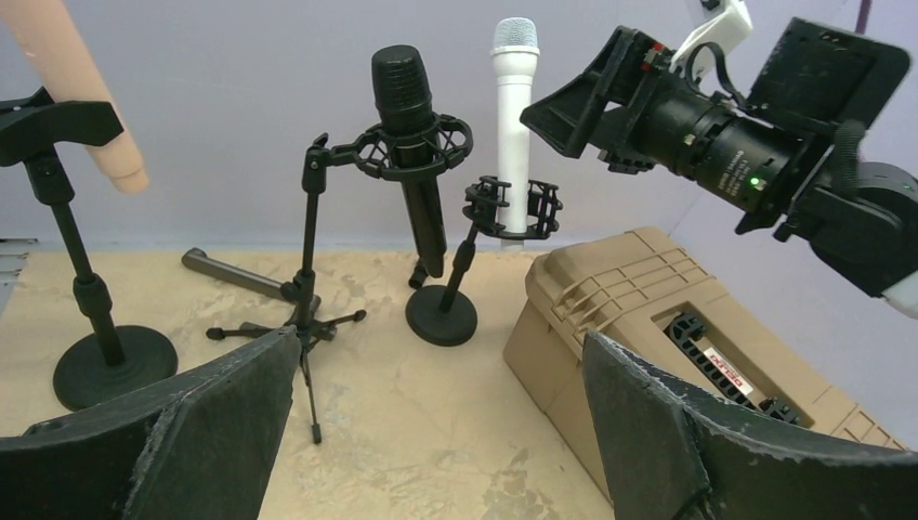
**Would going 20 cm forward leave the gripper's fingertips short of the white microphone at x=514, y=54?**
Yep

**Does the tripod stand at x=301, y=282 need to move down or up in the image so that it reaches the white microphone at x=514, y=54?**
Up

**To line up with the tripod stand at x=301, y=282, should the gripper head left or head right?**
Left

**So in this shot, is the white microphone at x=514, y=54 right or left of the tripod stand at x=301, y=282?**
Right

